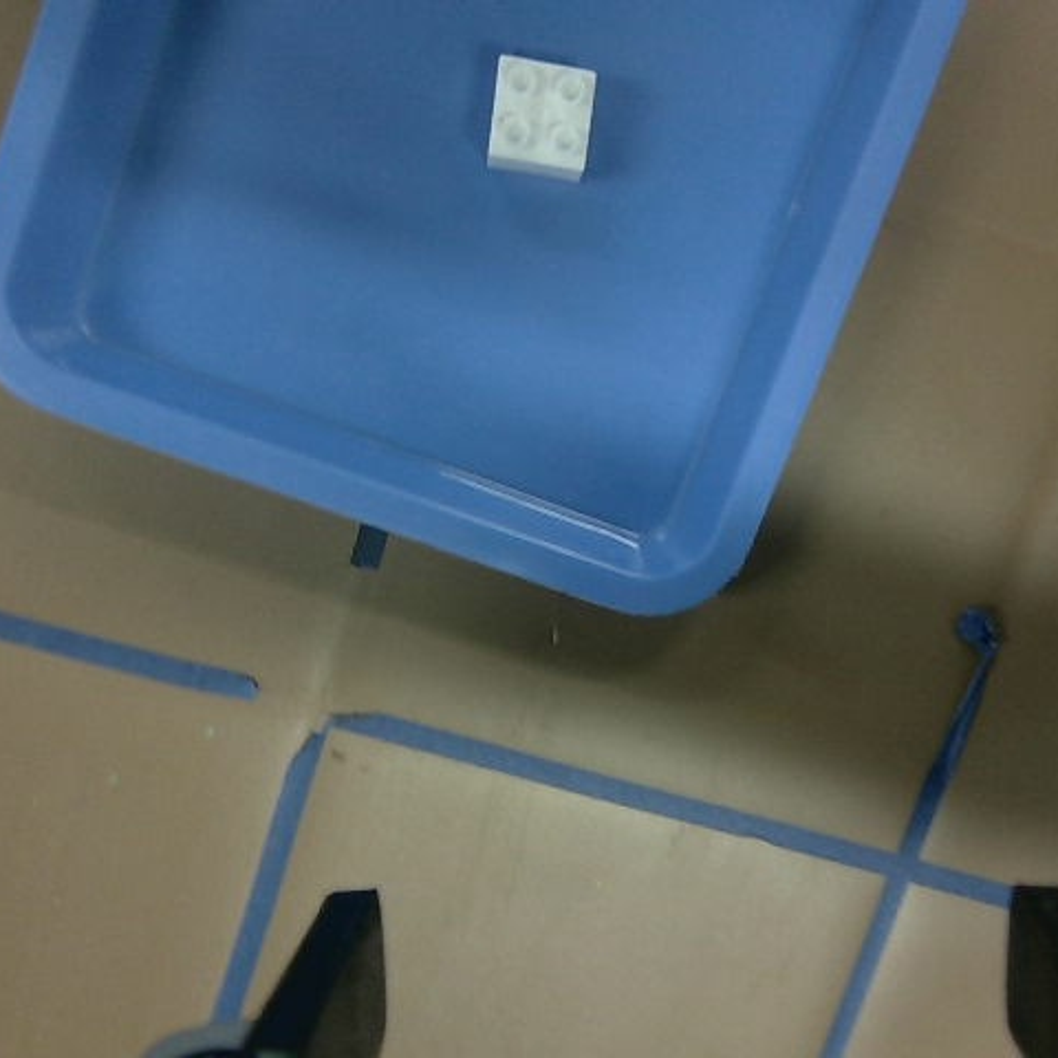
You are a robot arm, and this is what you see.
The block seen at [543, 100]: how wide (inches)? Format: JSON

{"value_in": 1.3}

